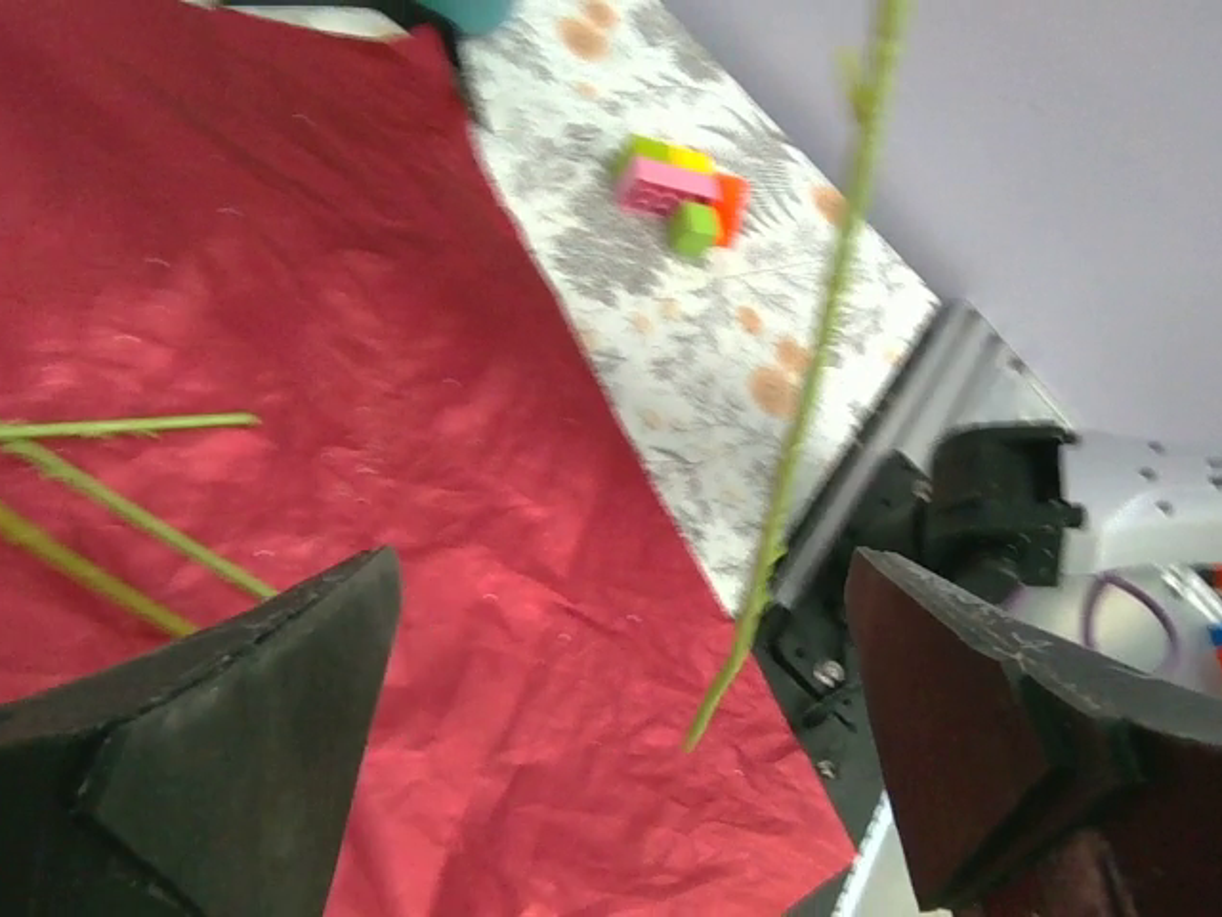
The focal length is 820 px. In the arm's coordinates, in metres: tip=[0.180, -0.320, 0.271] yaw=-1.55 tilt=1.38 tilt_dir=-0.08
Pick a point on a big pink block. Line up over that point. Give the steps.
Big pink block: pixel (659, 186)
Spot straight below the gripper: (350, 753)
Error right in the image ≈ 0.135 m
Error up in the image ≈ 0.364 m
Image right, in the arm's axes = (cos(yaw), sin(yaw)) = (cos(-1.55), sin(-1.55)) = (0.021, -1.000)
Image up, in the arm's axes = (-sin(yaw), cos(yaw)) = (1.000, 0.021)
Move = error right · image right + error up · image up = 0.135 · (0.021, -1.000) + 0.364 · (1.000, 0.021) = (0.367, -0.127) m
Goal = tip + move = (0.180, -0.320) + (0.367, -0.127) = (0.547, -0.447) m
Length of the move = √(0.367² + (-0.127)²) = 0.388 m
Already lined up (within 0.02 m)? 0.388 ≥ 0.02, so no
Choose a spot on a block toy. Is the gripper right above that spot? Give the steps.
Block toy: pixel (692, 228)
Spot straight below the gripper: (350, 753)
Error right in the image ≈ 0.163 m
Error up in the image ≈ 0.346 m
Image right, in the arm's axes = (cos(yaw), sin(yaw)) = (cos(-1.55), sin(-1.55)) = (0.021, -1.000)
Image up, in the arm's axes = (-sin(yaw), cos(yaw)) = (1.000, 0.021)
Move = error right · image right + error up · image up = 0.163 · (0.021, -1.000) + 0.346 · (1.000, 0.021) = (0.349, -0.156) m
Goal = tip + move = (0.180, -0.320) + (0.349, -0.156) = (0.529, -0.476) m
Length of the move = √(0.349² + (-0.156)²) = 0.382 m
Lined up (within 0.02 m)? 0.382 ≥ 0.02, so no
